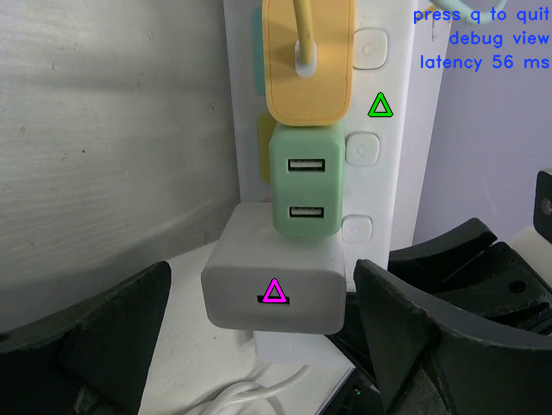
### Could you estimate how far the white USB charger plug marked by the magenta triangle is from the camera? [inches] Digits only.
4.9

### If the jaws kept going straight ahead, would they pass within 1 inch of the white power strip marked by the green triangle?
No

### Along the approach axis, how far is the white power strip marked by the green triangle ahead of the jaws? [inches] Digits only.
1.8

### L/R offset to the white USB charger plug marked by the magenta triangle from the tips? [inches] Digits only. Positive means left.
-0.2

